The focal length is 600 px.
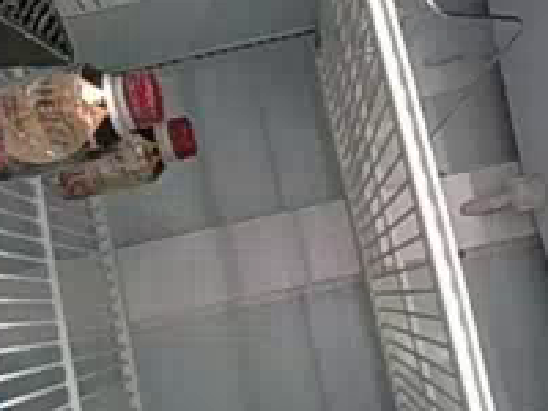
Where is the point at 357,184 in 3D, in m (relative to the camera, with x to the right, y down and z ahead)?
(0.085, -0.020, 0.608)

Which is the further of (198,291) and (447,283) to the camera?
(198,291)

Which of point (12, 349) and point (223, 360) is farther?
point (223, 360)

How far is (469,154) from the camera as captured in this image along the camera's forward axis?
664 mm

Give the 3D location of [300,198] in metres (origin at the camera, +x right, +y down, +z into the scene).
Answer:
(0.029, -0.007, 0.671)

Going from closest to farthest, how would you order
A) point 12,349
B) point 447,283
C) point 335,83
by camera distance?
point 447,283
point 12,349
point 335,83

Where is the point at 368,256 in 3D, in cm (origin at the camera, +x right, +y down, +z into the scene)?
(9.9, 5.4, 62.1)

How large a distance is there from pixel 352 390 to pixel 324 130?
0.957 ft

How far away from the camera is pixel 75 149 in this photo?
1.308ft

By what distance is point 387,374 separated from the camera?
63.6cm

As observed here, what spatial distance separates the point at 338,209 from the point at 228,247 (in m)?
0.128

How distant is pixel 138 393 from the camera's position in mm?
643

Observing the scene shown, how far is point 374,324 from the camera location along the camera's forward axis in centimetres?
64.7

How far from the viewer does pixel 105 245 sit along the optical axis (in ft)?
2.178

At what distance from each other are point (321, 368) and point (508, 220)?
26.0 cm

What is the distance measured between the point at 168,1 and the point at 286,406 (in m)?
0.428

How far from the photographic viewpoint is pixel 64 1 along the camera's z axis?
1.718ft

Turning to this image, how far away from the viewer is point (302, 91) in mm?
690

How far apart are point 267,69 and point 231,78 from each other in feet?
0.138

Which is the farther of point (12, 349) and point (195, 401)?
point (195, 401)

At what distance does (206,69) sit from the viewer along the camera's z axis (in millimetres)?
697

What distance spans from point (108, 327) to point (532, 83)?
51.0cm

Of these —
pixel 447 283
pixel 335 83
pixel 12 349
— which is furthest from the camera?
pixel 335 83
